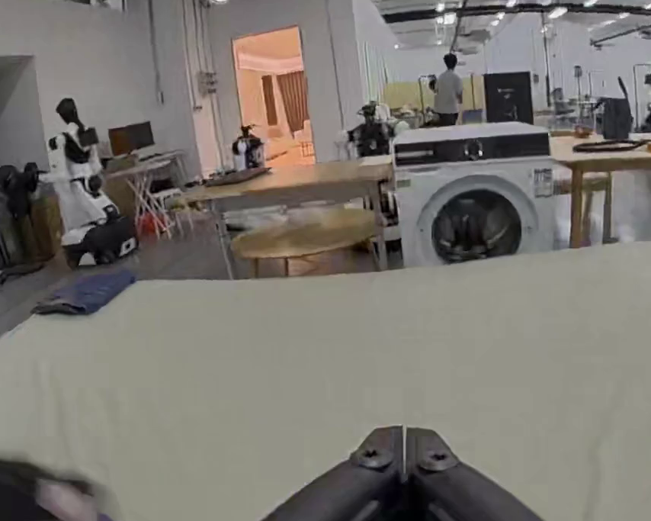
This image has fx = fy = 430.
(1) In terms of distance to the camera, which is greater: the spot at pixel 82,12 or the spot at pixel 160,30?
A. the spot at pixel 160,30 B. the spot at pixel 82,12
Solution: A
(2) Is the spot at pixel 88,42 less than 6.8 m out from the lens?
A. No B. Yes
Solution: B
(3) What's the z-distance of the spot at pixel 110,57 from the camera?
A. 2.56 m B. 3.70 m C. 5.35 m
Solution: C
